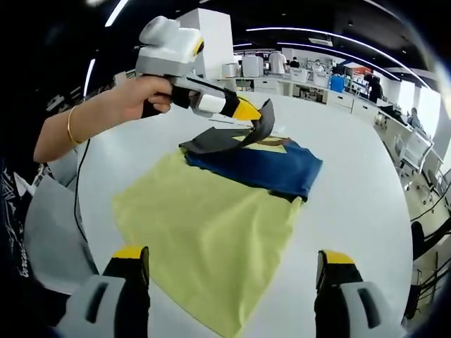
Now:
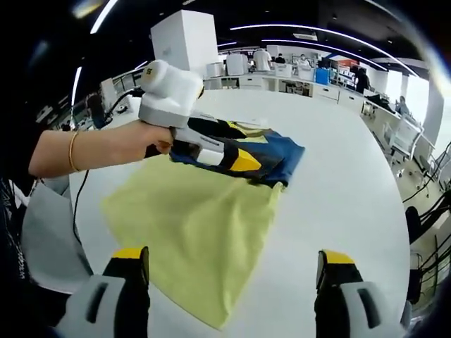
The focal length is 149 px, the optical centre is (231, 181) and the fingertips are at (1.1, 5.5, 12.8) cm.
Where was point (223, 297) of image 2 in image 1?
[238, 310]
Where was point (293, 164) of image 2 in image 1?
[311, 178]
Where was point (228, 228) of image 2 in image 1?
[245, 239]
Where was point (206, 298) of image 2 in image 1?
[220, 310]
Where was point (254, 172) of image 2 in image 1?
[272, 184]
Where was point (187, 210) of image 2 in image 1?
[203, 217]
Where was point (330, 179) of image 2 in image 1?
[346, 196]
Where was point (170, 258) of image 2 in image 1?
[185, 267]
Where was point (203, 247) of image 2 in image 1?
[219, 257]
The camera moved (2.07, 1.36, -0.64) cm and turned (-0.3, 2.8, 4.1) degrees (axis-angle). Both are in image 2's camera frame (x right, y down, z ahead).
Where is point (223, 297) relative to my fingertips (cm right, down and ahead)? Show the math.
Same point in image 1: (238, 310)
Lens distortion: too large to triangulate
Estimated depth: about 13.3 cm
Right of the camera: about -0.8 cm
Down from the camera: about 13.5 cm
Offset = (right, down, depth) - fingertips = (-0.8, 13.5, 13.3) - (1.1, 5.5, 12.8) = (-1.9, 8.0, 0.5) cm
If I closed now, would that point be between the fingertips? no
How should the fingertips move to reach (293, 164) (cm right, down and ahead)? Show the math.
Same point in image 1: (311, 178)
Lens distortion: small
Corrected for the turn = (311, 178) rotated by (0.3, -2.8, -4.1) degrees = (301, 172)
Shift in x = 301 - 293 = 8 px, too small to triangulate
Estimated depth: about 27.8 cm
Right of the camera: about 12.5 cm
Down from the camera: about -3.4 cm
Offset = (right, down, depth) - fingertips = (12.5, -3.4, 27.8) - (1.1, 5.5, 12.8) = (11.4, -8.9, 15.0) cm
If I closed now, would that point be between the fingertips? no
